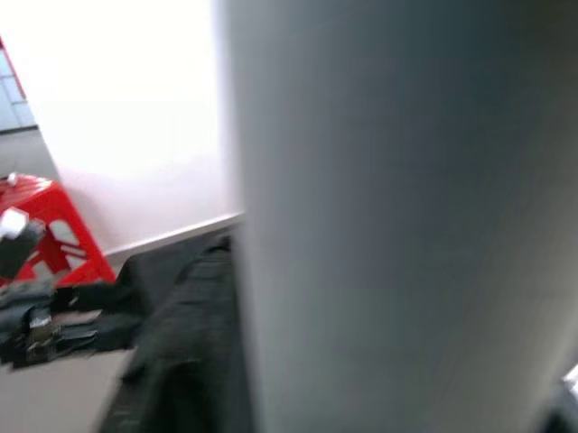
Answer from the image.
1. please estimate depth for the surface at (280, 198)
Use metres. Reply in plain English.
0.061 metres or so.
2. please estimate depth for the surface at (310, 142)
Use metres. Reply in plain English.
0.064 metres or so.
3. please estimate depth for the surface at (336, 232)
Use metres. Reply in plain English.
0.077 metres or so.
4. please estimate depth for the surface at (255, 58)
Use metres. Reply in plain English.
0.045 metres or so.
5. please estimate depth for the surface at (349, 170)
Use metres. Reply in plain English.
0.070 metres or so.
